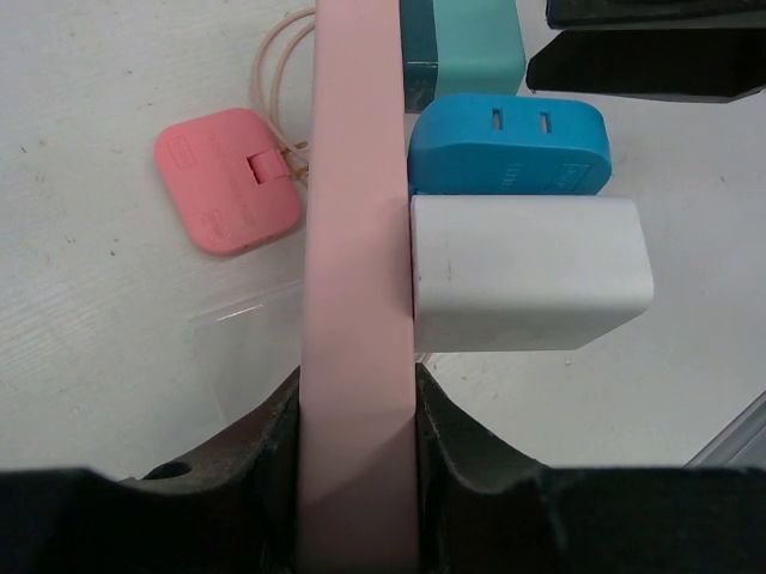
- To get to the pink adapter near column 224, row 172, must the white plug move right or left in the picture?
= left
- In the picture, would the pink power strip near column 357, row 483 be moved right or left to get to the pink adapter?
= left
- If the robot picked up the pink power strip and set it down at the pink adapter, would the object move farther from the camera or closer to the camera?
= farther
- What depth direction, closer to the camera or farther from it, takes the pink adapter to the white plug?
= closer
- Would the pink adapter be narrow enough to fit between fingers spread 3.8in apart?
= yes
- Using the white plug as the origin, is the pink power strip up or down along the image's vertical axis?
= down
